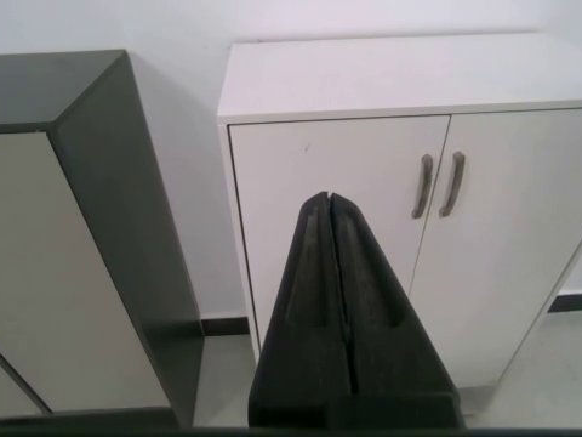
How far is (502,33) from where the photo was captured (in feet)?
1.981

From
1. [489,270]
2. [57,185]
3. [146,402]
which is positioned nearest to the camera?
[57,185]

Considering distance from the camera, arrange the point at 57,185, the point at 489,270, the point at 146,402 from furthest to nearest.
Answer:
the point at 146,402 > the point at 489,270 > the point at 57,185

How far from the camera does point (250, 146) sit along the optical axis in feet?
1.378

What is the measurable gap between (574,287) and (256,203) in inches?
38.22

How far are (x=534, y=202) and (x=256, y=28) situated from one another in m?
0.453

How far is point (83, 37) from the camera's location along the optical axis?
1.913 ft

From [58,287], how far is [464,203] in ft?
1.793

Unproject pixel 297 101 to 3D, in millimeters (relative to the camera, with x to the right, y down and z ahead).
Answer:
(7, -124, 424)

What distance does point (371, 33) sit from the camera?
59.7 centimetres

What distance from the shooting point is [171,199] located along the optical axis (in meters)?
0.769

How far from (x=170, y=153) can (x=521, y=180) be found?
55.1 centimetres

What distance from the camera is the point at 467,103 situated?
41.6 cm

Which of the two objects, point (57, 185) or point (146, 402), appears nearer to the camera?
point (57, 185)

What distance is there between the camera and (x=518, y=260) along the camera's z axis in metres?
0.568

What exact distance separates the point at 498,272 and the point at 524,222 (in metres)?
0.094

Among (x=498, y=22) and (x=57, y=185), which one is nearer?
(x=57, y=185)

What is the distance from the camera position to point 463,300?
0.616 meters

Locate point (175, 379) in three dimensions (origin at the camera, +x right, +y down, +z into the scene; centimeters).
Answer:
(-22.5, 31.1, 76.8)

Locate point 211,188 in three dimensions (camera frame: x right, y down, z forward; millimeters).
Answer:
(-151, -57, 760)

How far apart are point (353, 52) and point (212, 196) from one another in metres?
0.374

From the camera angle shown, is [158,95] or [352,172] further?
[158,95]

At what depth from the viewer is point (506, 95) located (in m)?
0.430
